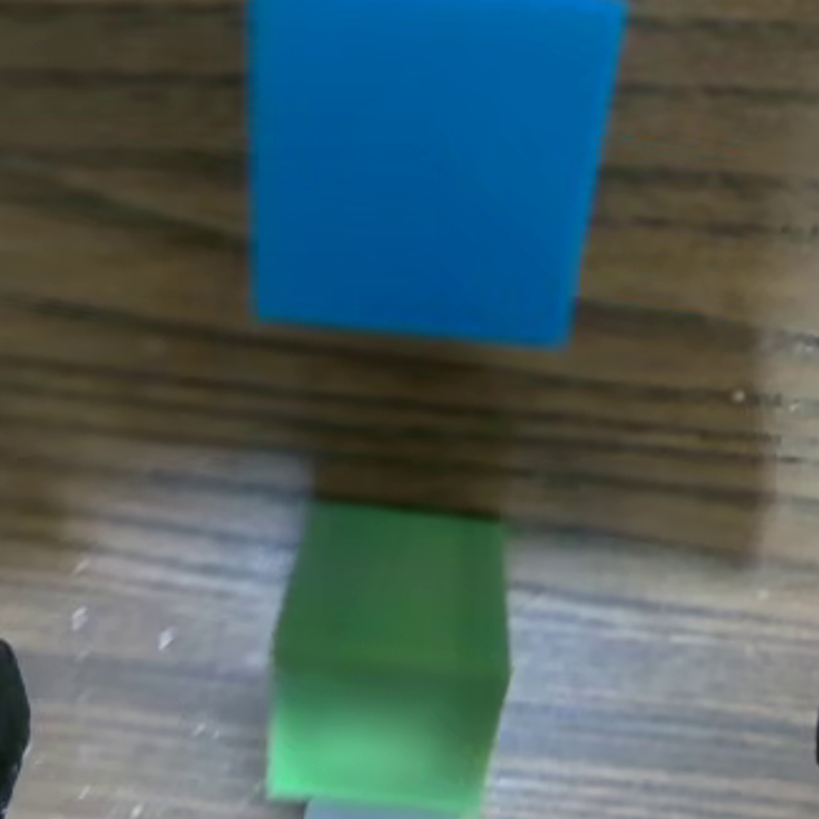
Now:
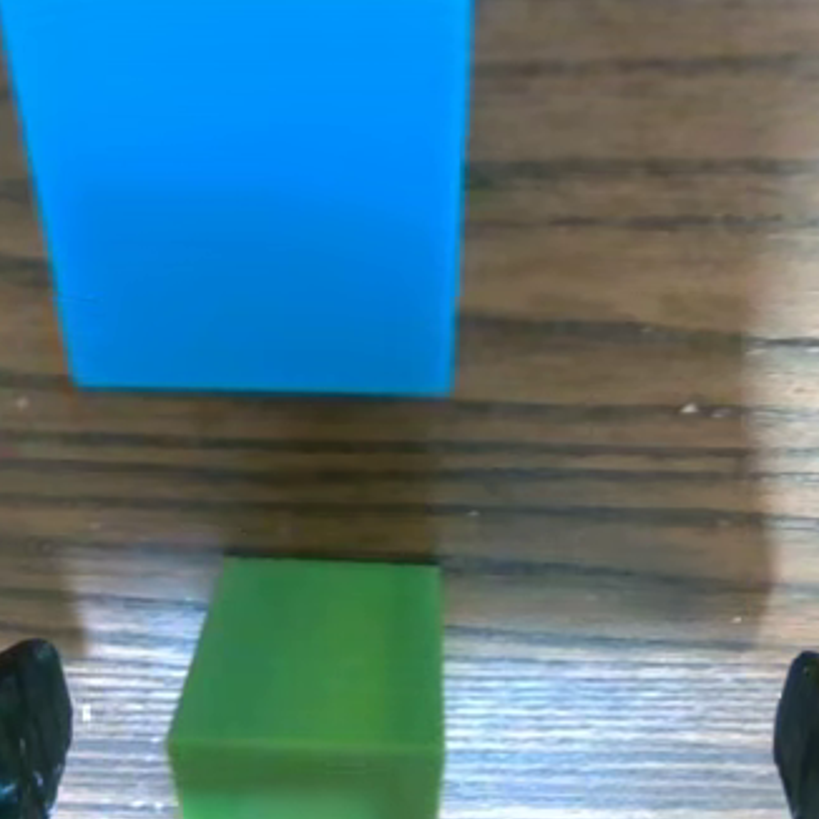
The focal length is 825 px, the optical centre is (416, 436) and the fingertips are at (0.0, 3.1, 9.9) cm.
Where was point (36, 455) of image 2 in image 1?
[159, 396]
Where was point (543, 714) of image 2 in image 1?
[577, 671]
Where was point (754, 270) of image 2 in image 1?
[808, 276]
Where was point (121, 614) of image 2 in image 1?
[212, 547]
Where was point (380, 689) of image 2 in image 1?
[455, 621]
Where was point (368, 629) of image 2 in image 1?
[443, 570]
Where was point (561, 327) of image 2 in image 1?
[636, 315]
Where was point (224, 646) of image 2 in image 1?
[316, 575]
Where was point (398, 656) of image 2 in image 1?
[469, 594]
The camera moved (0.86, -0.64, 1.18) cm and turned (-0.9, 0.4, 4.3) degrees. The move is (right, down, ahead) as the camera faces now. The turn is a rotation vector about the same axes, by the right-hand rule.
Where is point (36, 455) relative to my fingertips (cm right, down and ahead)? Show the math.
Same point in image 1: (159, 396)
Lens distortion: small
Corrected for the turn = (159, 396) rotated by (0.9, -0.4, -4.3) degrees = (150, 403)
Disparity in x = 150 - 36 = 114 px
Pixels from centre = 150 - 416 = -266 px
Depth = (focal length × move right - pixels from centre × move ahead) / disparity = (825 × 0.86 - (-266) × 1.18) / 114 = (709.5 - (-313.88)) / 114 = 1023.38 / 114 = 9.0 cm
Right of the camera = (x - centre x) × depth / focal length = (36 - 416) × 9.0 / 825 = -4.1 cm
Down from the camera = (y - centre y) × depth / focal length = (455 - 436) × 9.0 / 825 = 0.2 cm
Offset = (right, down, depth) - fingertips = (-4.1, 0.2, 9.0) - (0.0, 3.1, 9.9) = (-4.1, -2.9, -0.9) cm
Between the fingers? no
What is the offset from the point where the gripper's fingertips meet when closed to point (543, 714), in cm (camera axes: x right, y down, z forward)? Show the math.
Same point in image 1: (577, 671)
Lens distortion: small
Corrected for the turn = (577, 671) rotated by (0.9, -0.4, -4.3) degrees = (587, 644)
Disparity in y = 644 - 714 = -70 px
Pixels from centre = 644 - 436 = 208 px
Depth = (focal length × move down - pixels from centre × move ahead) / disparity = (825 × (-0.64) - 208 × 1.18) / (-70) = (-528 - 245.44) / (-70) = -773.44 / (-70) = 11.0 cm
Right of the camera = (x - centre x) × depth / focal length = (543 - 416) × 11.0 / 825 = 1.7 cm
Down from the camera = (y - centre y) × depth / focal length = (714 - 436) × 11.0 / 825 = 3.7 cm
Offset = (right, down, depth) - fingertips = (1.7, 3.7, 11.0) - (0.0, 3.1, 9.9) = (1.7, 0.6, 1.1) cm
Between the fingers? maybe
